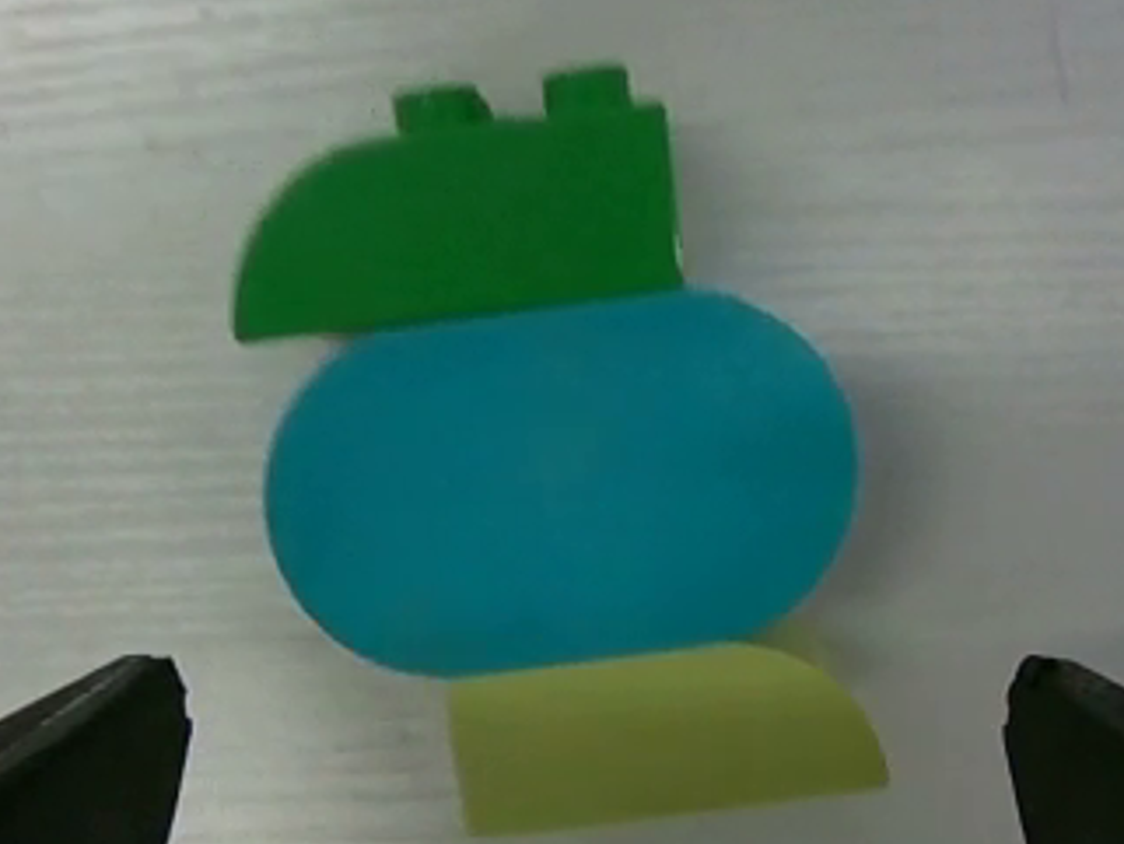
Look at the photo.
- Mirror the photo across its vertical centre line. From the green brick at column 470, row 222, which way is the yellow-green brick at column 663, row 737 now, right or left?
- left
- If the wrist camera were aimed at the green brick at column 470, row 222, which way should it pan to aim at the yellow-green brick at column 663, row 737, right or left?
- right
- Turn the image upside down: which of the light blue rounded brick at column 558, row 481 or the yellow-green brick at column 663, row 737 would now appear lower?
- the light blue rounded brick
- Scanning the photo from top to bottom, which of the yellow-green brick at column 663, row 737 or the light blue rounded brick at column 558, row 481 would you reach last?
- the yellow-green brick
